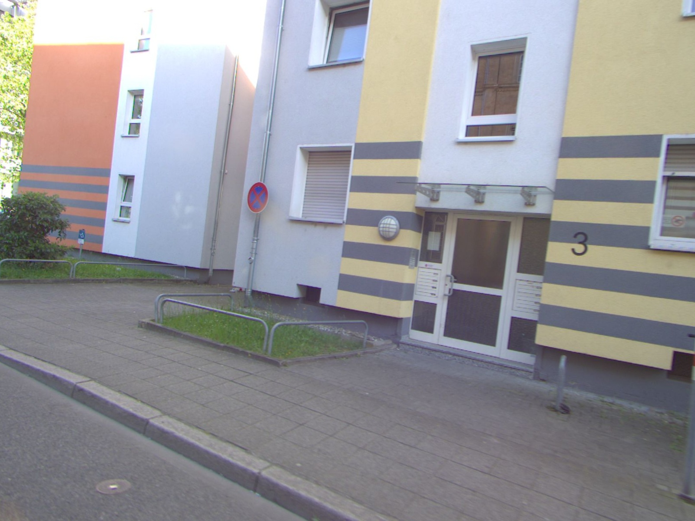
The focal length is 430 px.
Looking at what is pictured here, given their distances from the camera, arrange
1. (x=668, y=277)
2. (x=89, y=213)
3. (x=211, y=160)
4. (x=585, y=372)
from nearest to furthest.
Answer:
(x=668, y=277) → (x=585, y=372) → (x=211, y=160) → (x=89, y=213)

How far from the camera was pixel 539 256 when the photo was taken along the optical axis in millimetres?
6264

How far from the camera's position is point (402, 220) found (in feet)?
22.8

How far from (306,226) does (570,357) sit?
16.0 feet

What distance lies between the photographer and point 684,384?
499 cm

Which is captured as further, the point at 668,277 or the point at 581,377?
the point at 581,377

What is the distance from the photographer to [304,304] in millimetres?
8233

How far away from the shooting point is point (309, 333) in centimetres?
688

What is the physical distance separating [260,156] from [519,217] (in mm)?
5138

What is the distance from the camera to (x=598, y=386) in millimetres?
5463

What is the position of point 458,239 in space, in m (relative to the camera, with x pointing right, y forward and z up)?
(1.80, 6.92, 0.33)

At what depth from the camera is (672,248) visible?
5.28 meters

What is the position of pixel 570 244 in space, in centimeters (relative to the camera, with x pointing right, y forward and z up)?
(301, 562, 21)

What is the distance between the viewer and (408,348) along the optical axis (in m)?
6.89

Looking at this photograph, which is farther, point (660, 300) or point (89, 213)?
point (89, 213)

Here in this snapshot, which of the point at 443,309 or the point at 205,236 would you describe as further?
the point at 205,236

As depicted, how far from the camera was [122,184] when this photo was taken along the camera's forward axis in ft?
50.3

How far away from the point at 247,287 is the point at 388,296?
317cm

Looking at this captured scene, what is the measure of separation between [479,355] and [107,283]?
31.0ft

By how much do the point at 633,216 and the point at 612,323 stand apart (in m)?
1.32

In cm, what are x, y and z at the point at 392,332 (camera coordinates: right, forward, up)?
(75, 712, -116)

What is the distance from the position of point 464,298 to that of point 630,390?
8.33ft

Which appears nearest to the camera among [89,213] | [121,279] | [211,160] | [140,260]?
[121,279]
